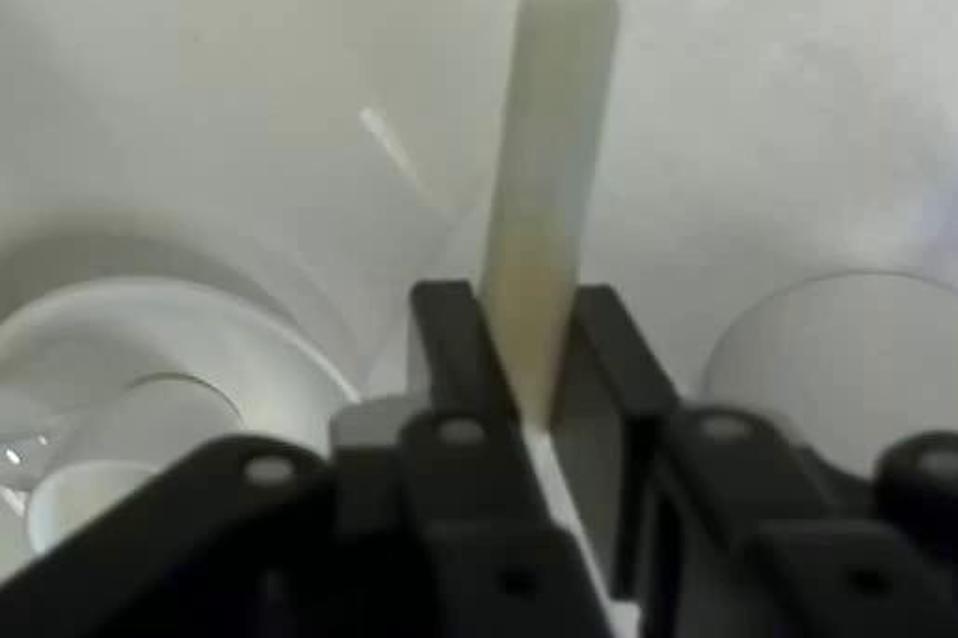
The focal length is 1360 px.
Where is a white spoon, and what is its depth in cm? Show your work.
Pixel: (558, 136)
Edges: (492, 200), (585, 214)
Span in the image = √((585 - 492)² + (214 - 200)²) = 94 px
Real span ≈ 1.1 cm
Depth = focal length × real span / span in the image = 1360 × 1.1 / 94 = 15.9 cm
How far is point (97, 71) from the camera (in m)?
0.348
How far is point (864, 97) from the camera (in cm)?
30.8
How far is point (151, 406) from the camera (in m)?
0.366
